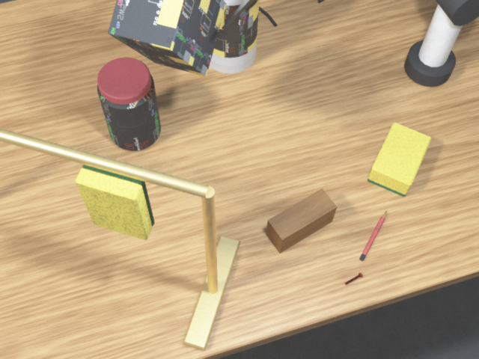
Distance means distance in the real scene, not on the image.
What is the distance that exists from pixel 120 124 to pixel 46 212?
0.550 feet

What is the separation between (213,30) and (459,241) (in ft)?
1.515

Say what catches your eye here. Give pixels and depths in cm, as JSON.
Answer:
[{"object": "sponge", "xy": [116, 202], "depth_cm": 64.9}, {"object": "pencil", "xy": [373, 237], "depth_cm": 91.1}]

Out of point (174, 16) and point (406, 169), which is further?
point (406, 169)

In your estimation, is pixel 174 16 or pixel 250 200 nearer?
pixel 174 16

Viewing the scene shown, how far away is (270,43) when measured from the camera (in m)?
1.092

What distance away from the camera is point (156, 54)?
2.361 ft

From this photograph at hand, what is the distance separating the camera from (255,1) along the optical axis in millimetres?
945

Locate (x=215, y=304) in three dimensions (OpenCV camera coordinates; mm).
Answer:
(-31, 167, 853)

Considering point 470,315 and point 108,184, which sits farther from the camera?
point 470,315

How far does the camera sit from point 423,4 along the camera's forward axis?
3.747ft

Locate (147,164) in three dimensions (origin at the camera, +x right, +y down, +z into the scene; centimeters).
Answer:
(-14.0, -2.2, 97.0)

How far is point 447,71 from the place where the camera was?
1027 mm

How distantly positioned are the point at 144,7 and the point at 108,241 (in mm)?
382

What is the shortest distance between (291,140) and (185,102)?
183mm

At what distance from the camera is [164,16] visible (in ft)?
2.099

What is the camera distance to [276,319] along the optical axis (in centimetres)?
85.7

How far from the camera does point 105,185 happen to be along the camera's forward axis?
636 millimetres
